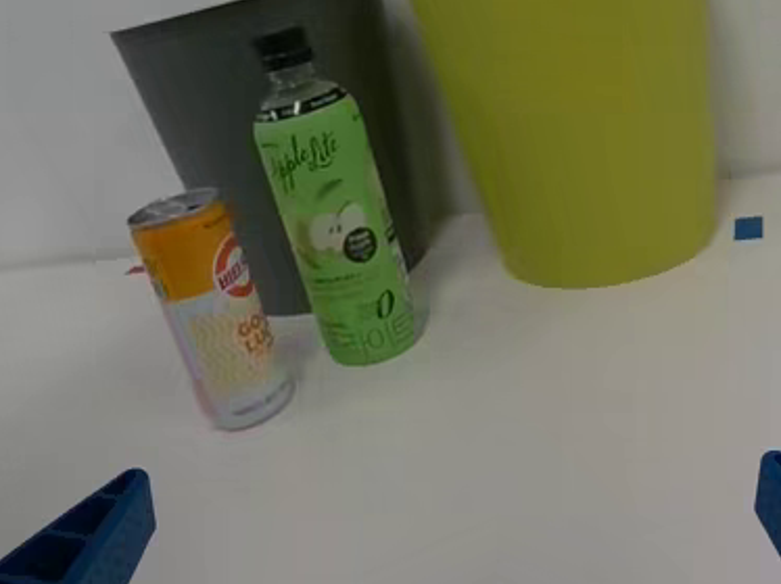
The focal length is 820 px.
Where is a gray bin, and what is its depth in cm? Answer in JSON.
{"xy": [203, 86], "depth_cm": 52.7}
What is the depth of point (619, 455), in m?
0.37
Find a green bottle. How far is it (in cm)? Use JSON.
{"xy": [318, 159], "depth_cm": 46.2}
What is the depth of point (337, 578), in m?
0.34
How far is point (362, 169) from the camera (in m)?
0.48
